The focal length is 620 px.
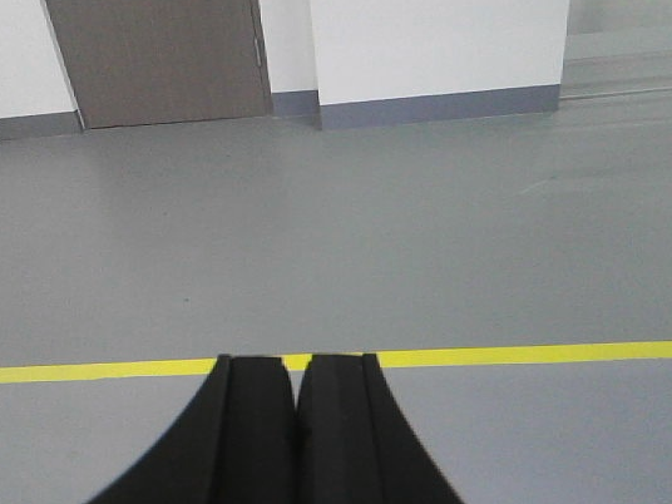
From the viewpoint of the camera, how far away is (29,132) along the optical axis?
287.0 cm

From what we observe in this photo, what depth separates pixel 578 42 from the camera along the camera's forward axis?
97.89 inches

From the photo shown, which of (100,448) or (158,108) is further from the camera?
(158,108)

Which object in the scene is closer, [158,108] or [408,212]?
[408,212]

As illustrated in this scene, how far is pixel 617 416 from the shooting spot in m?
1.215

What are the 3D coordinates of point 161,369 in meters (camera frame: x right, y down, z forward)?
(-0.406, 0.273, 1.430)

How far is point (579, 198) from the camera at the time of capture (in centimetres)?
191.5

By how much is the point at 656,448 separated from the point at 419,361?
459 mm

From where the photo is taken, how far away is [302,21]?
2.592 metres

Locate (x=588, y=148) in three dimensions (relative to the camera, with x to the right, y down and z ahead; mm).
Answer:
(863, -356, 2195)

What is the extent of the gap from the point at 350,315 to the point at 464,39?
53.26 inches

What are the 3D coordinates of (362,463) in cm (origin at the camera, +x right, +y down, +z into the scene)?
(0.4, 3.5, 10.4)

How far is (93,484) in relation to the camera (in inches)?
45.91

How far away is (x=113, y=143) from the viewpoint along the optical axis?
8.842 feet

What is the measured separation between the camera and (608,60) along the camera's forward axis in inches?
99.50

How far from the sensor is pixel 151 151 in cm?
257.8

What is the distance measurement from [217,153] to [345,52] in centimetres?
64.6

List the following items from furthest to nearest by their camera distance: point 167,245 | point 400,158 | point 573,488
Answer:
point 400,158 → point 167,245 → point 573,488

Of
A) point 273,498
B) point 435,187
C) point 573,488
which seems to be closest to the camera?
point 273,498

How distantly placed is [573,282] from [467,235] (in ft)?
1.085

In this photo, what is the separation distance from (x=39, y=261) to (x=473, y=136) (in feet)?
5.210

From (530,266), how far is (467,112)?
42.06 inches

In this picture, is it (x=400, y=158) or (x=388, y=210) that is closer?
(x=388, y=210)
